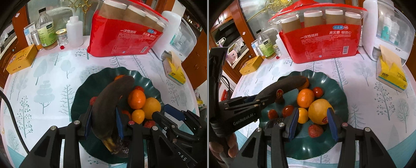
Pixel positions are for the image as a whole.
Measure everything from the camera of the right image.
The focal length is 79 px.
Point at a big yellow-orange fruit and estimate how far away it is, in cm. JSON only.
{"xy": [319, 110], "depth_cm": 14.1}
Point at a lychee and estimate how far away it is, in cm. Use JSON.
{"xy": [315, 130], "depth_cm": 13.7}
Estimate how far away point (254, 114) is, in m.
0.079
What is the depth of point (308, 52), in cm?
25.8
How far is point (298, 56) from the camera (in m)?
0.271
